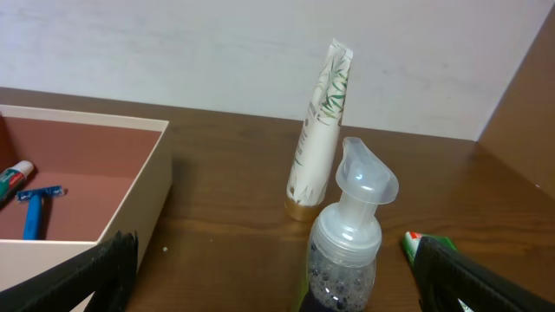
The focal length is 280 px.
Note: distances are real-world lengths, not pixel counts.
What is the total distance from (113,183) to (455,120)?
697mm

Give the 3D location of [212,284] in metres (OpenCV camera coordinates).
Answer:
(-0.058, 0.123, 0.264)

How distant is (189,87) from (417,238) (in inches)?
19.19

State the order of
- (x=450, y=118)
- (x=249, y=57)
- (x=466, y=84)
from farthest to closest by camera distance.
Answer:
1. (x=450, y=118)
2. (x=466, y=84)
3. (x=249, y=57)

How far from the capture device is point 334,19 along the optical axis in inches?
20.58

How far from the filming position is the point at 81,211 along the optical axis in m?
0.316

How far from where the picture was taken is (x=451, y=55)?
22.36 inches

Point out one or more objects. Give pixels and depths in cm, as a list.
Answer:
- pump bottle (347, 251): 16.5 cm
- white tube (319, 129): 28.9 cm

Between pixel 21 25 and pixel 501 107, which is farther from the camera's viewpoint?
pixel 501 107

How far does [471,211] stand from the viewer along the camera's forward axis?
423 mm

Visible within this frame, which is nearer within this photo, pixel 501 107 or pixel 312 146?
pixel 312 146

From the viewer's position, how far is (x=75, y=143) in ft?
1.121

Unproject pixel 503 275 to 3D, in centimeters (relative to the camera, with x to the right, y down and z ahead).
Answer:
(26.5, 14.0, 32.3)

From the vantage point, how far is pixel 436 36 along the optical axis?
54.9 cm

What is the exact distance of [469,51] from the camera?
567mm

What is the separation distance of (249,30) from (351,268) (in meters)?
0.477

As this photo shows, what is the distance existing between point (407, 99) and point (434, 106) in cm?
7.0

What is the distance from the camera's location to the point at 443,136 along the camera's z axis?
0.664 meters
